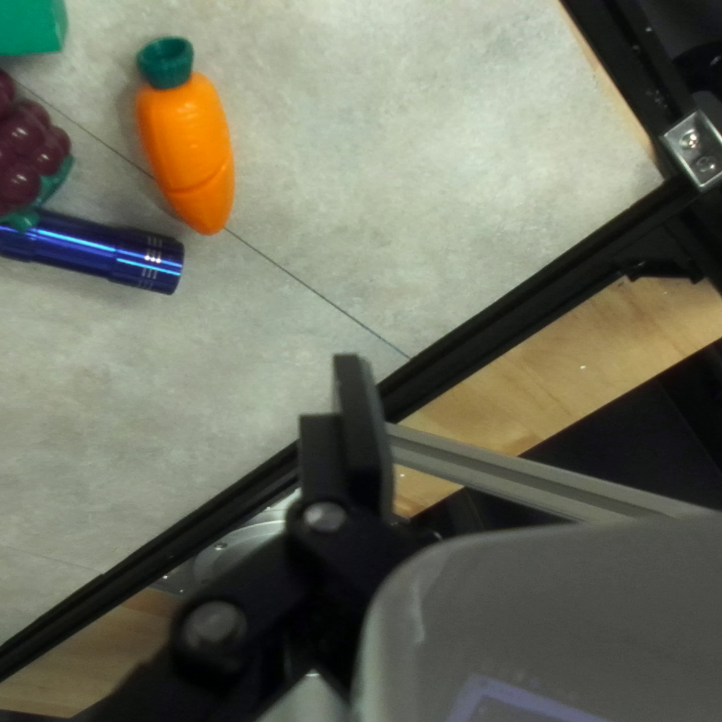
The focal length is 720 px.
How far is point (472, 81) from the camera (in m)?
0.302
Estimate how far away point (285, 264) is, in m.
0.359
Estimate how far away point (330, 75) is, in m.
0.290
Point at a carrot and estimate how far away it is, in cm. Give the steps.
Position in the image: (182, 126)
Edge pixels: (143, 147), (226, 125)
Size in pixels = √((226 − 143)² + (147 − 125)²) = 86 px
Physical size ≈ 3.2 cm
Depth = focal length × physical size / size in pixels = 720 × 3.2 / 86 = 26.8 cm
